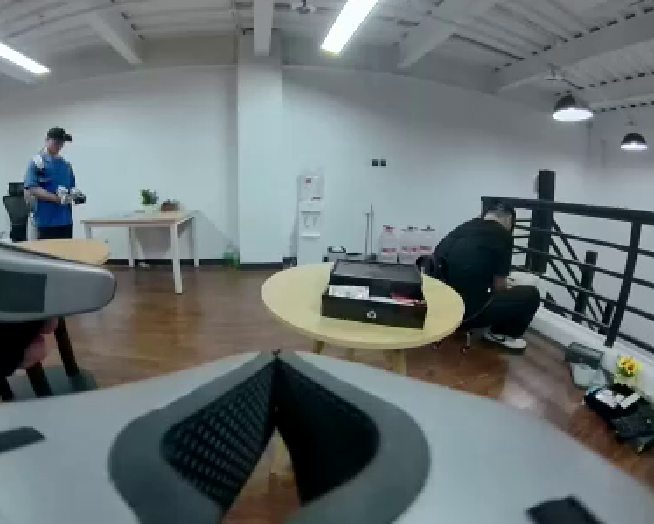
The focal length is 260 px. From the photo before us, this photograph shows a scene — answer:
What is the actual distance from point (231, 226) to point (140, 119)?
1.83 metres

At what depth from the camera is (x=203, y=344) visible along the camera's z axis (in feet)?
5.30

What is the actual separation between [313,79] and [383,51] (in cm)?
109.5

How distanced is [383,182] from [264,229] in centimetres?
169.5

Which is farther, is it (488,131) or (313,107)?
(488,131)

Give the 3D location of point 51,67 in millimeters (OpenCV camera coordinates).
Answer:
(-3638, -2595, 1745)

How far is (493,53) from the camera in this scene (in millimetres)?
2767

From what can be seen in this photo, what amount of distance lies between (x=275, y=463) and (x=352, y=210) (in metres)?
2.98

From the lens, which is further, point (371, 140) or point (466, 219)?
point (466, 219)

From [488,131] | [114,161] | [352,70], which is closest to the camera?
[114,161]

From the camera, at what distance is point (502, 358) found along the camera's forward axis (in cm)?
161.2

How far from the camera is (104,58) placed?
6.565 feet

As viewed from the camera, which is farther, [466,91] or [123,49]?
[466,91]

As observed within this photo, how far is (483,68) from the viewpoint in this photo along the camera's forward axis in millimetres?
3356

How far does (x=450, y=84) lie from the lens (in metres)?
3.31

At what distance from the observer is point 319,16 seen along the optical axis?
2.23 meters

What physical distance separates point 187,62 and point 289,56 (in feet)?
4.27

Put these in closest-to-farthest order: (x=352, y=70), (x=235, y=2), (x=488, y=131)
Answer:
(x=235, y=2), (x=352, y=70), (x=488, y=131)

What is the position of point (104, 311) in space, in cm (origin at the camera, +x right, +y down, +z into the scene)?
(-183.6, 48.9, 174.0)

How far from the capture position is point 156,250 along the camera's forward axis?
2945 millimetres

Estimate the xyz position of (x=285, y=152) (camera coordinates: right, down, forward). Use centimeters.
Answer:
(-47.7, -134.5, 304.0)

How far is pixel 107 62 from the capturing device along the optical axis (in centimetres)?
203.5

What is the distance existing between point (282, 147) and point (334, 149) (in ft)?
2.29
